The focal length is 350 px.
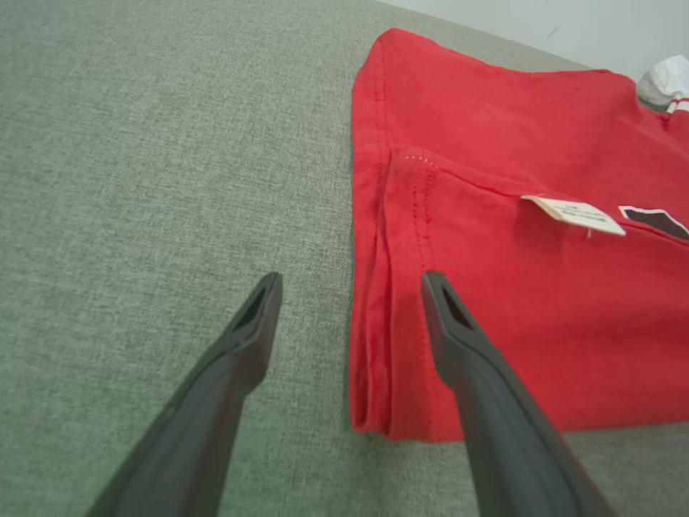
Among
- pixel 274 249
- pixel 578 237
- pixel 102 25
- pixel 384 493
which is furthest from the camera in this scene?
pixel 102 25

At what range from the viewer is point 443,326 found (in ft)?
0.278

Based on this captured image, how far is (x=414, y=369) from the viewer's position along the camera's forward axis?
0.111 m

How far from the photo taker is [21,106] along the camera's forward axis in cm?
13.8

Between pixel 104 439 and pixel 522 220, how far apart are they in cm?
16.4

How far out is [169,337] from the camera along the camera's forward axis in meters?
0.106

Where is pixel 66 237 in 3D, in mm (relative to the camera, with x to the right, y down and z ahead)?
(-92, -7, 113)

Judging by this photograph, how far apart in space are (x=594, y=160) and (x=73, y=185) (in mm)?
249

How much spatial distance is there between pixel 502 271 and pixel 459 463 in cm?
7.2

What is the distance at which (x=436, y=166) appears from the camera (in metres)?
0.144

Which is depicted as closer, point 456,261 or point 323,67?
point 456,261

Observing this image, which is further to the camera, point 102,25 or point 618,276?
point 102,25

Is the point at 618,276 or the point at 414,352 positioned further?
the point at 618,276

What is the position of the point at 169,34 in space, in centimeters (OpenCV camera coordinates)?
(-9.4, -12.0, 18.8)

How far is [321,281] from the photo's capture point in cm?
12.3

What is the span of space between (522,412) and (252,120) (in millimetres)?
150

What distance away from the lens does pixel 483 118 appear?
18.7cm

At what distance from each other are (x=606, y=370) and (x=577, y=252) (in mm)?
49

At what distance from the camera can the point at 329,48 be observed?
21.2 cm

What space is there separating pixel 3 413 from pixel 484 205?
6.83 inches

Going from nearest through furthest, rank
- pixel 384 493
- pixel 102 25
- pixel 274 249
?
pixel 384 493 → pixel 274 249 → pixel 102 25

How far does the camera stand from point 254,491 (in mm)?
92

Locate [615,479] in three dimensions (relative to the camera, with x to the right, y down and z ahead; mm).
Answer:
(94, 77, 111)
